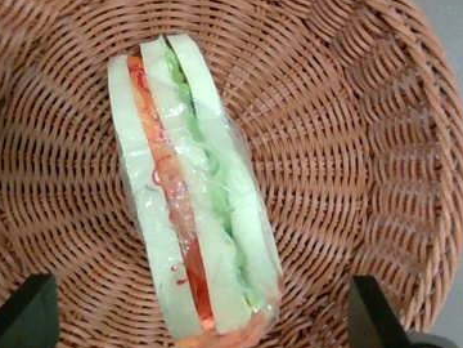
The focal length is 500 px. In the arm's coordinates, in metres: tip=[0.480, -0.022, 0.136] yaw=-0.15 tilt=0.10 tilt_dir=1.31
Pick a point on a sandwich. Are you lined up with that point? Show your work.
Sandwich: pixel (192, 200)
Spot straight below the gripper: (209, 268)
Offset right in the image ≈ -0.007 m
Offset up in the image ≈ 0.021 m
Image right, in the arm's axes = (cos(yaw), sin(yaw)) = (cos(-0.15), sin(-0.15)) = (0.989, -0.149)
Image up, in the arm's axes = (-sin(yaw), cos(yaw)) = (0.149, 0.989)
Move = offset right · image right + offset up · image up = -0.007 · (0.989, -0.149) + 0.021 · (0.149, 0.989) = (-0.004, 0.022) m
New position = tip + move = (0.480, -0.022) + (-0.004, 0.022) = (0.476, 0.000) m
Length of the move = √((-0.004)² + 0.022²) = 0.022 m
Lined up (within 0.02 m)? 0.022 ≥ 0.02, so no
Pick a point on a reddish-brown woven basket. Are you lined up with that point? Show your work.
Reddish-brown woven basket: pixel (369, 106)
Spot straight below the gripper: (209, 268)
Offset right in the image ≈ 0.085 m
Offset up in the image ≈ 0.055 m
Image right, in the arm's axes = (cos(yaw), sin(yaw)) = (cos(-0.15), sin(-0.15)) = (0.989, -0.149)
Image up, in the arm's axes = (-sin(yaw), cos(yaw)) = (0.149, 0.989)
Move = offset right · image right + offset up · image up = 0.085 · (0.989, -0.149) + 0.055 · (0.149, 0.989) = (0.092, 0.042) m
New position = tip + move = (0.480, -0.022) + (0.092, 0.042) = (0.572, 0.020) m
Length of the move = √(0.092² + 0.042²) = 0.101 m
Lined up (within 0.02 m)? 0.101 ≥ 0.02, so no
